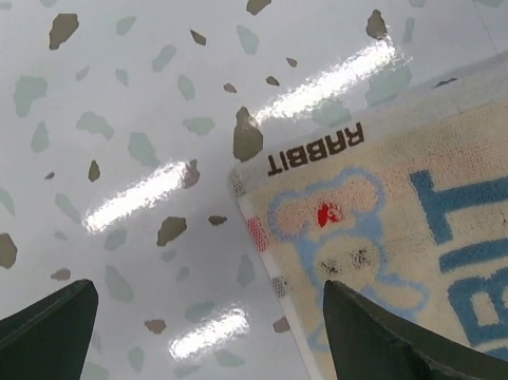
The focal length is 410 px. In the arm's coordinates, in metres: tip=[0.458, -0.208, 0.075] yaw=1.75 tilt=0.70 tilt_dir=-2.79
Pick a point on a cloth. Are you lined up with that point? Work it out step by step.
Cloth: pixel (433, 216)
Going straight down, the gripper lands at: (228, 252)
Offset right in the picture ~ 0.096 m
Offset up in the picture ~ 0.019 m
Picture right, in the arm's axes = (cos(yaw), sin(yaw)) = (cos(1.75), sin(1.75)) = (-0.178, 0.984)
Picture up, in the arm's axes = (-sin(yaw), cos(yaw)) = (-0.984, -0.178)
Move = offset right * picture right + offset up * picture up = 0.096 * (-0.178, 0.984) + 0.019 * (-0.984, -0.178) = (-0.036, 0.091) m
New position = tip + move = (0.458, -0.208) + (-0.036, 0.091) = (0.422, -0.117) m
Length of the move = sqrt((-0.036)**2 + 0.091**2) = 0.098 m
Lined up (within 0.02 m)? 0.098 >= 0.02, so no
